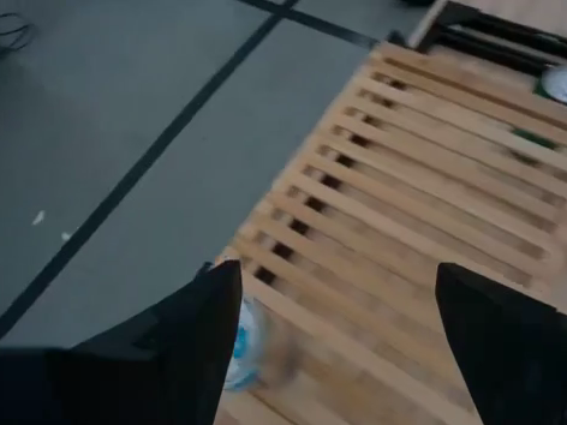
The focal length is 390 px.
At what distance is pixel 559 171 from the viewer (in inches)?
13.14

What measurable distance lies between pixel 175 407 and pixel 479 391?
6.5cm

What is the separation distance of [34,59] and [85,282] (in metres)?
1.352

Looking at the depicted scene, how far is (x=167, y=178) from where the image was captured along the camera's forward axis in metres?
1.628

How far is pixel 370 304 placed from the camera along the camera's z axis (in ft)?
1.043

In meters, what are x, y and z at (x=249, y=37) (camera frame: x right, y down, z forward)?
(-0.162, -0.846, 1.905)

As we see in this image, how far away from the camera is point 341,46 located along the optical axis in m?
1.777

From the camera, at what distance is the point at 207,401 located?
0.262 feet

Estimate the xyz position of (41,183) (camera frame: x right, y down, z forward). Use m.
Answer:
(-1.037, -0.126, 1.748)

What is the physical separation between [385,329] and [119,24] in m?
2.319

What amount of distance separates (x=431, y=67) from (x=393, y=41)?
0.823 feet

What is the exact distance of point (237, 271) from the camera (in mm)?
99

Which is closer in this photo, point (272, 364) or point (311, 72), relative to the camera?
point (272, 364)

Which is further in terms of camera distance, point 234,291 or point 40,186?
point 40,186

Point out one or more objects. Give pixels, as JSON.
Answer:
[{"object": "slim can", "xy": [244, 342]}]

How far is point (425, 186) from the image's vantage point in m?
0.346

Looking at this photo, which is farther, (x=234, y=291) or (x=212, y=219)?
(x=212, y=219)

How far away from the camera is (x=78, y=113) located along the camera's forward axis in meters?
1.893
